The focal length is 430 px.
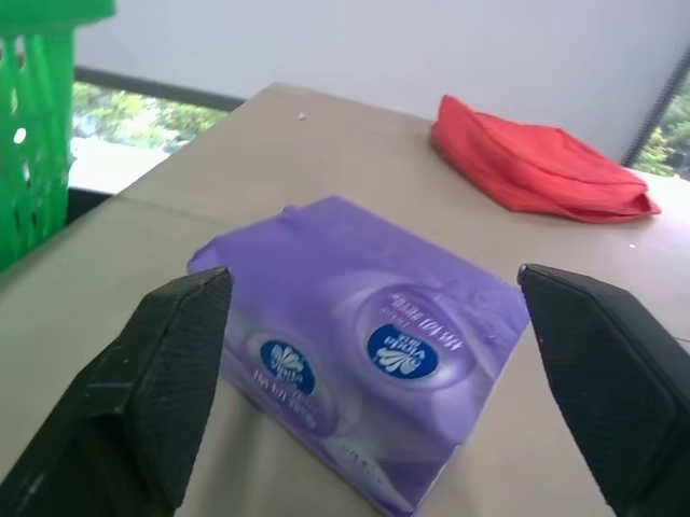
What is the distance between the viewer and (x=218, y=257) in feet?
0.549

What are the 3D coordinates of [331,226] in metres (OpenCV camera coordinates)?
(-0.006, -0.015, 0.188)

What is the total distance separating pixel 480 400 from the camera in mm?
125

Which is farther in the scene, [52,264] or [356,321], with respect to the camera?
[52,264]

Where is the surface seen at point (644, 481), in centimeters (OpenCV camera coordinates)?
(4.4, 3.3, 6.2)

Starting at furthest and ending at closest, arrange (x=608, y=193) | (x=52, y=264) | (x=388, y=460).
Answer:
1. (x=608, y=193)
2. (x=52, y=264)
3. (x=388, y=460)

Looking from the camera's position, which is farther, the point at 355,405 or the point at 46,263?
the point at 46,263

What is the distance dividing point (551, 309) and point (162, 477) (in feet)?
0.252

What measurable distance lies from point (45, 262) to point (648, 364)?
26.1 centimetres

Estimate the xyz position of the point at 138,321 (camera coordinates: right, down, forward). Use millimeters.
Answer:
(-34, 10, 70)

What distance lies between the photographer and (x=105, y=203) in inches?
11.30

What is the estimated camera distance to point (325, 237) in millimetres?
181

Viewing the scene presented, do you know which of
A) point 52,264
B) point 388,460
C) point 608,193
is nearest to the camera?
point 388,460

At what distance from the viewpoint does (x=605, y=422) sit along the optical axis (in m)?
0.069

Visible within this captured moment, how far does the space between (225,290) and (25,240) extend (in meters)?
0.203

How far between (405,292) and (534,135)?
497mm

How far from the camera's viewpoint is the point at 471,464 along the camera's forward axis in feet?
0.519

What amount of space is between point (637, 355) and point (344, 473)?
4.49 inches

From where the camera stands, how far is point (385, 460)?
0.444 feet

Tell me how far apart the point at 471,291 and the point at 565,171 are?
0.390 metres

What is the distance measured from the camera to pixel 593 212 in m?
0.445

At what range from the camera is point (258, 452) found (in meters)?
0.156

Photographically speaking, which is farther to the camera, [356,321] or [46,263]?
[46,263]
